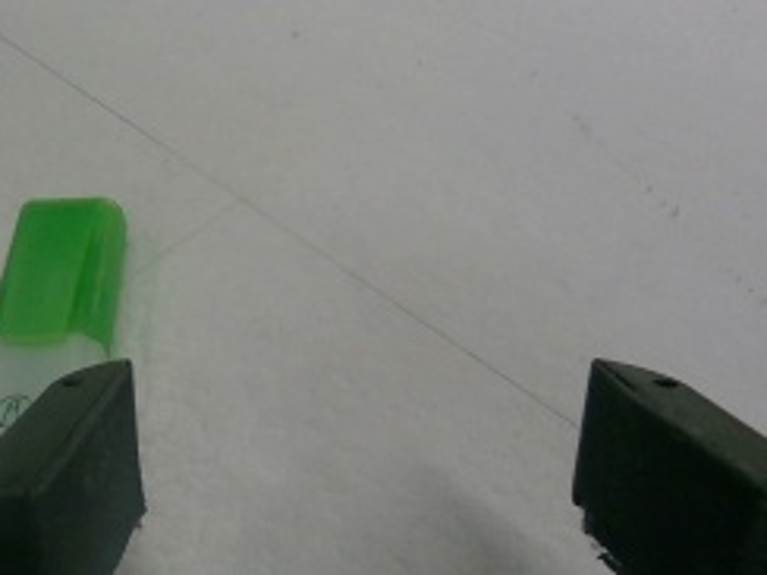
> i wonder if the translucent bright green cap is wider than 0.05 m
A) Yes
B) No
B) No
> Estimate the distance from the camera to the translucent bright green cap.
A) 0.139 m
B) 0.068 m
A) 0.139 m
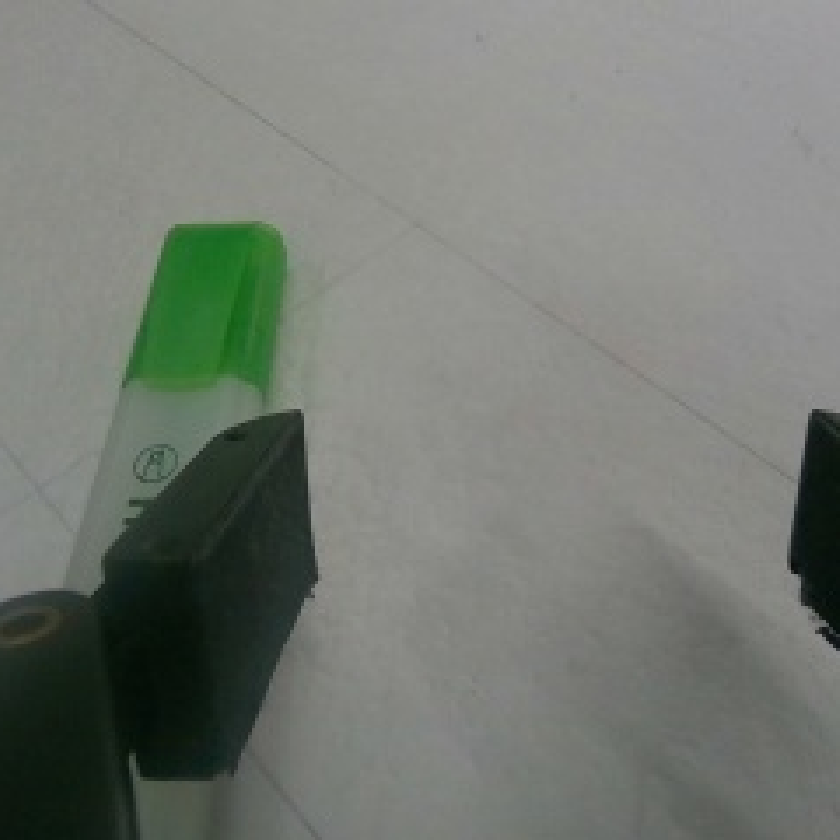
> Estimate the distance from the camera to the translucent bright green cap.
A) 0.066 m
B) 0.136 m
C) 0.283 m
B) 0.136 m
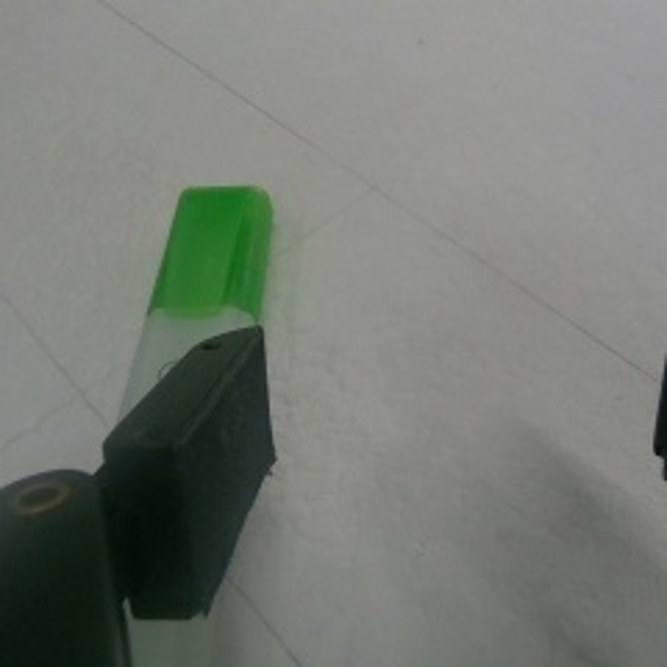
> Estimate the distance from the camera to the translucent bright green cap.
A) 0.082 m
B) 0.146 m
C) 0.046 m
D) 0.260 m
B) 0.146 m
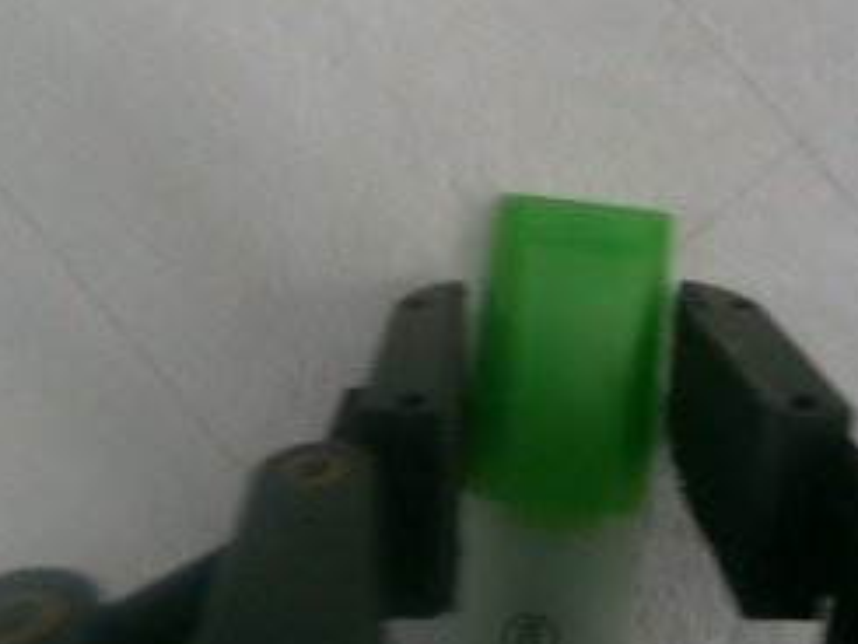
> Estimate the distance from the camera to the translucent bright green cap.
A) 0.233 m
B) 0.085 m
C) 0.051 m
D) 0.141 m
B) 0.085 m
